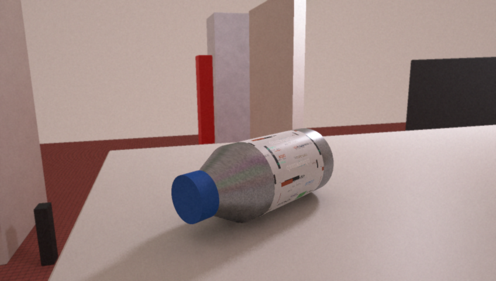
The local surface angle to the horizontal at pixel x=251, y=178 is 69°.
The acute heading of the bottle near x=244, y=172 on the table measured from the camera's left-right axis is 47°.
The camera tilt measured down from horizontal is 12°.
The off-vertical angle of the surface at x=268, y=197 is 10°.
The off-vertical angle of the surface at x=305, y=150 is 39°.
